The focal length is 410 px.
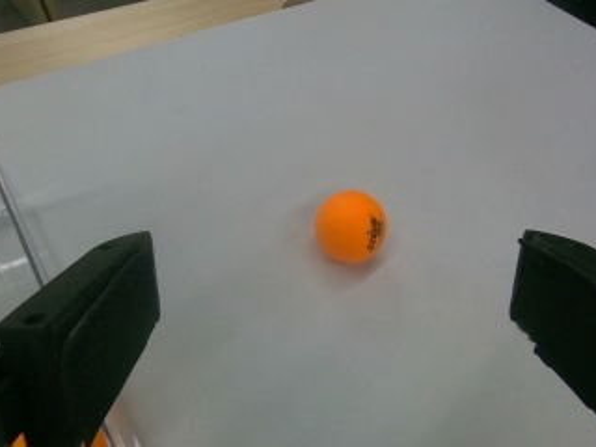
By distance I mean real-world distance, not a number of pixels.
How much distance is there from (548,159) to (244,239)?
242mm

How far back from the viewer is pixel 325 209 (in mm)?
217

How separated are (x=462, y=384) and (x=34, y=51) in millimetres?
407

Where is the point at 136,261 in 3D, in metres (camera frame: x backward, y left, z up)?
(-0.082, 0.033, -0.008)

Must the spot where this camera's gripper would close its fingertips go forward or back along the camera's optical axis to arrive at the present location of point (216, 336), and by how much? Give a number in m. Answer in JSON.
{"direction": "forward", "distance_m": 0.090}

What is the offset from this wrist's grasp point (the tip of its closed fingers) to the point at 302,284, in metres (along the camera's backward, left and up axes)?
(-0.112, 0.006, -0.026)

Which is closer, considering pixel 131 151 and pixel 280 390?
pixel 280 390

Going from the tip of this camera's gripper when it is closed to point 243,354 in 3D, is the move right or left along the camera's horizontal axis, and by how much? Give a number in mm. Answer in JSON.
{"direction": "left", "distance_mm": 36}

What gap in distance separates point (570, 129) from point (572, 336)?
0.34 meters

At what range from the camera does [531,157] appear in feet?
1.01

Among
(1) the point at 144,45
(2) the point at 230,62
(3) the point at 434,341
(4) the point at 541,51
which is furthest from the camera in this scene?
(4) the point at 541,51

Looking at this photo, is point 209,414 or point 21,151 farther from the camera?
point 21,151

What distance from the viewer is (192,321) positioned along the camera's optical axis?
206mm

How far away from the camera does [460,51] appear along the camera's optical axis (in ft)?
1.25

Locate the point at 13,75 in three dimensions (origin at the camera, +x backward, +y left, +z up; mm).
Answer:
(-320, 228, 119)

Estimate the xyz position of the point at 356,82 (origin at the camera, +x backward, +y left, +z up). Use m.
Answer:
(-0.333, -0.048, 0.116)

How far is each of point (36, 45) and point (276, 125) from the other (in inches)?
9.10

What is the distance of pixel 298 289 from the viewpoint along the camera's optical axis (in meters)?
0.22

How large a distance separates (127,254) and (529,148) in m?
0.32

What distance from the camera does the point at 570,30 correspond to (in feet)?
1.39

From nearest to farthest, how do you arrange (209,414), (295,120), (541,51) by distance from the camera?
1. (209,414)
2. (295,120)
3. (541,51)

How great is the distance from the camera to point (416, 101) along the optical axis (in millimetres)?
329

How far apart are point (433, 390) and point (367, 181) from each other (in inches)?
5.30

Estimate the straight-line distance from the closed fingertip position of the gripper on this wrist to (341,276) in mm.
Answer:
121

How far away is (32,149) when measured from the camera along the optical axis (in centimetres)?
25.3

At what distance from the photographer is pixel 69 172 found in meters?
0.25
